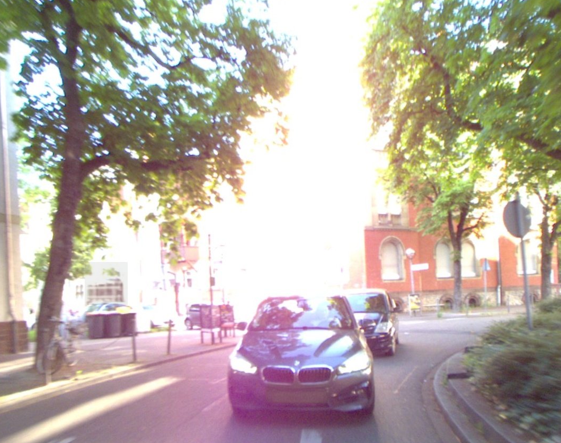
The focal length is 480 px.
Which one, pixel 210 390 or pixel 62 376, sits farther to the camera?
pixel 62 376

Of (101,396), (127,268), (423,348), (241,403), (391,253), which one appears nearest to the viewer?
(241,403)

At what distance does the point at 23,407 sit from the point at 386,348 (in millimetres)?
7316

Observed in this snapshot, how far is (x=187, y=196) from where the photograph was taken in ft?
49.2

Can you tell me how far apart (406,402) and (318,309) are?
189 cm

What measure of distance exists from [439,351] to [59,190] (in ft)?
33.1

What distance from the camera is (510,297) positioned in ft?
109

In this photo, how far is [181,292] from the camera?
45.3 m

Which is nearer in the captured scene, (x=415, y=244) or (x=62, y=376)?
(x=62, y=376)

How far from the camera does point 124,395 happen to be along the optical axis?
7.94 metres

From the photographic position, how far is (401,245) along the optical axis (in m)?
30.5

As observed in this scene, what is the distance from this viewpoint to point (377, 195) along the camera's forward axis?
98.5 ft

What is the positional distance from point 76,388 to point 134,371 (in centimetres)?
182

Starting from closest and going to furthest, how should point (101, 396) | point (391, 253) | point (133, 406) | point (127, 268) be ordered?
point (133, 406) → point (101, 396) → point (391, 253) → point (127, 268)

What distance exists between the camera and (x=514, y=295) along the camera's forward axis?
109 ft

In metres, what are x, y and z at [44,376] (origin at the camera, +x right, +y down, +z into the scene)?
(-4.25, 2.76, 8.07)

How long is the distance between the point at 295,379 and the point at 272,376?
0.26 metres

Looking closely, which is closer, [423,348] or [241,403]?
[241,403]

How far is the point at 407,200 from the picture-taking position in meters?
31.2

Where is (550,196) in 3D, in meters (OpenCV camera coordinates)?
(16.00, -1.25, 30.59)

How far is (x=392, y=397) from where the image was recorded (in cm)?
723

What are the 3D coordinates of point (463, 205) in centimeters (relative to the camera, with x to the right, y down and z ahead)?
(948, -70, 2639)

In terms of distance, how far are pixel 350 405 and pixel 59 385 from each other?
6.35m
